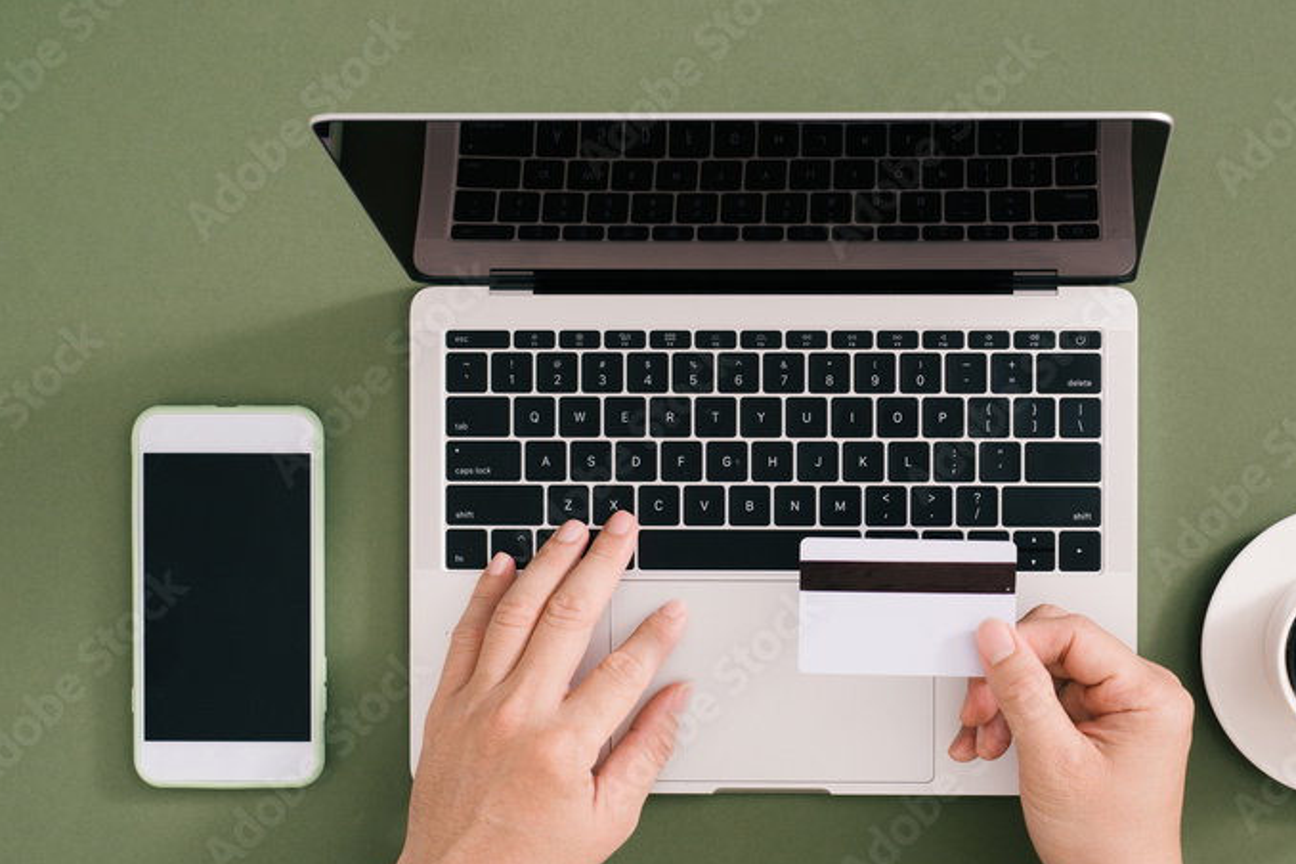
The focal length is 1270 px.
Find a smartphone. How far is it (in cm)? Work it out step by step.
Position in the image: (228, 597)
Edge pixels: (228, 410), (228, 784)
Size in the image = 784 - 410 = 374 px
True size ~ 16.2 cm
Distance = focal length * true size / size in the image = 1270 * 16.2 / 374 = 55.0 cm
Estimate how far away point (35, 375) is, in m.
0.57
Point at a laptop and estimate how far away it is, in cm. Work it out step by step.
Position in the image: (767, 388)
Edge pixels: (411, 343), (1134, 434)
Size in the image = sqrt((1134 - 411)**2 + (434 - 343)**2) = 729 px
True size ~ 30.4 cm
Distance = focal length * true size / size in the image = 1270 * 30.4 / 729 = 53.0 cm
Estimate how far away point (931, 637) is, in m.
0.50
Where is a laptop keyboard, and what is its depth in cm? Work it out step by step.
Position in the image: (777, 444)
Edge pixels: (450, 438), (1098, 444)
Size in the image = sqrt((1098 - 450)**2 + (444 - 438)**2) = 648 px
True size ~ 27.1 cm
Distance = focal length * true size / size in the image = 1270 * 27.1 / 648 = 53.1 cm
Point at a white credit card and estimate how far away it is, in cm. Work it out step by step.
Position in the image: (899, 604)
Edge pixels: (798, 616), (1014, 591)
Size in the image = sqrt((1014 - 798)**2 + (616 - 591)**2) = 217 px
True size ~ 8.6 cm
Distance = focal length * true size / size in the image = 1270 * 8.6 / 217 = 50.3 cm
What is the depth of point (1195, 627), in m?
0.55
